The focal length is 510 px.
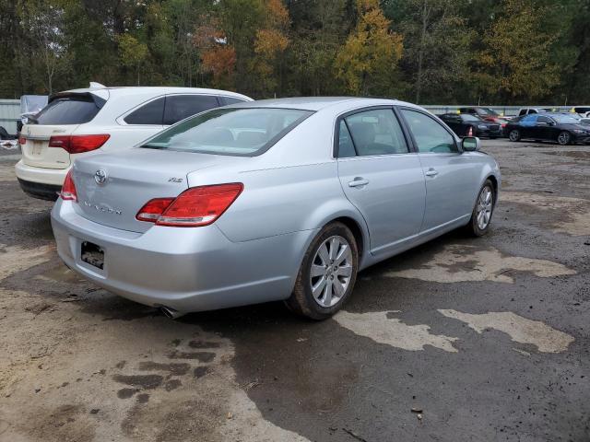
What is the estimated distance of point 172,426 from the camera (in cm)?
245

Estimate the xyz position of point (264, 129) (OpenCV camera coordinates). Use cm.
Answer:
(-22, -66, 368)

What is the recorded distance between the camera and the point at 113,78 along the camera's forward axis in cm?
4294

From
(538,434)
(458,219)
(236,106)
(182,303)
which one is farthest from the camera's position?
(458,219)

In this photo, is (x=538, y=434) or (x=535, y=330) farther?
(x=535, y=330)

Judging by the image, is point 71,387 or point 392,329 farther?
point 392,329

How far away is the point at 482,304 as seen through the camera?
13.1 feet

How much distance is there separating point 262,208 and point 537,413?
5.99 feet

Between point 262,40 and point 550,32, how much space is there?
26.8 m

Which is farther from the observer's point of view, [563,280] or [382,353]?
[563,280]

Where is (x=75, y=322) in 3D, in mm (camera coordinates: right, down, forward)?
(-1540, 713, 3574)

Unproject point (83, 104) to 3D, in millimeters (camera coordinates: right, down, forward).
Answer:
(-2400, -1323, 5789)

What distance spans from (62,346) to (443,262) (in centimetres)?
346

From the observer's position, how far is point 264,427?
246 centimetres

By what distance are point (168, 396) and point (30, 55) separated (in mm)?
41419

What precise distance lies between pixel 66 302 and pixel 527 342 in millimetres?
3343

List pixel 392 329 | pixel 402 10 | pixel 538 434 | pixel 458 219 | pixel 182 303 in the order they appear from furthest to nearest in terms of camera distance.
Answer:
pixel 402 10 → pixel 458 219 → pixel 392 329 → pixel 182 303 → pixel 538 434

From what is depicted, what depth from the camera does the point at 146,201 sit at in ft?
9.72

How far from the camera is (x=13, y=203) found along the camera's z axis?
7.61m

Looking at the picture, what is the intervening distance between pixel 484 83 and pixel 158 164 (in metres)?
50.0

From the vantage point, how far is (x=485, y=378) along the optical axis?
2.92 m

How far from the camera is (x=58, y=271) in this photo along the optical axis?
461 centimetres

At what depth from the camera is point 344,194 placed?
11.8 ft
